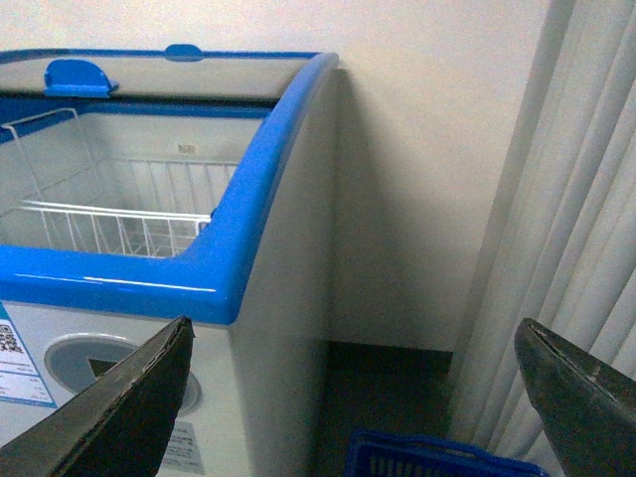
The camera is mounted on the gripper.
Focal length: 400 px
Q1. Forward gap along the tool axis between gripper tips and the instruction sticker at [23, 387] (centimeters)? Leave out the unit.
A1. 12.0

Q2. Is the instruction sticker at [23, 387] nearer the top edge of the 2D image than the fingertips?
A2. no

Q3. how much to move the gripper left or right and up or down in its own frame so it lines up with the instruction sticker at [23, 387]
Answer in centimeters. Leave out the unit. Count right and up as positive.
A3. -22.5, -16.6

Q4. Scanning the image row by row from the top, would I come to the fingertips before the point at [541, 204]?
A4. no

